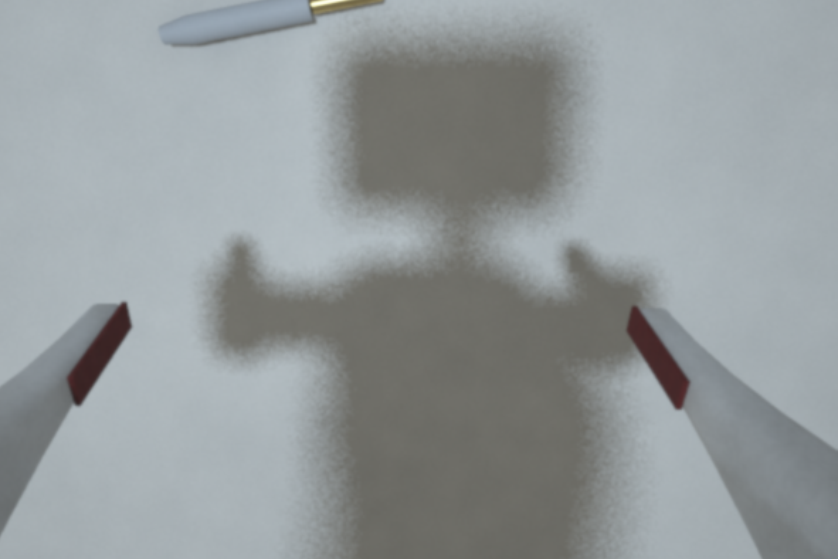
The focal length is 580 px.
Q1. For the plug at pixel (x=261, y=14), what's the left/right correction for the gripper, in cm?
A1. Left 2.8 centimeters

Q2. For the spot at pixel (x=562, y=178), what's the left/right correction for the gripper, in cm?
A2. Right 4.7 centimeters

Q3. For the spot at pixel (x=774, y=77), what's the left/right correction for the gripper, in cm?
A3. Right 9.7 centimeters

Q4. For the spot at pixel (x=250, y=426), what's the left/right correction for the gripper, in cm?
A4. Left 3.8 centimeters

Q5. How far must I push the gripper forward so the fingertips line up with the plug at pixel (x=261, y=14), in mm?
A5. 67 millimeters

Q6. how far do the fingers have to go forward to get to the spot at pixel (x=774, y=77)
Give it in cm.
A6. 6.6 centimeters

